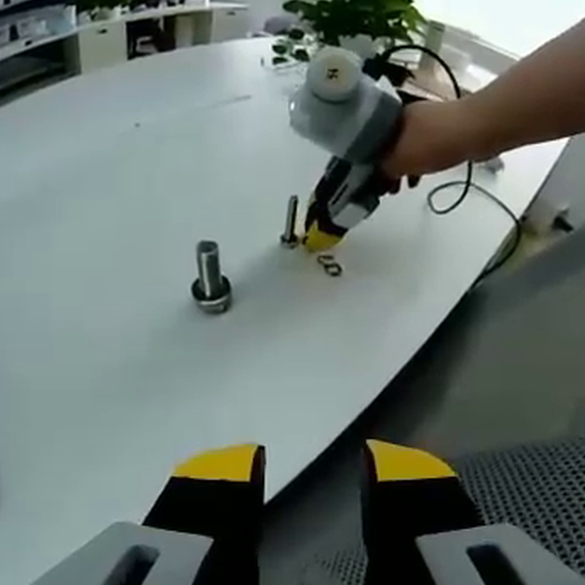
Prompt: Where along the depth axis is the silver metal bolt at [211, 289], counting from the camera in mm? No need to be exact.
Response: 295 mm

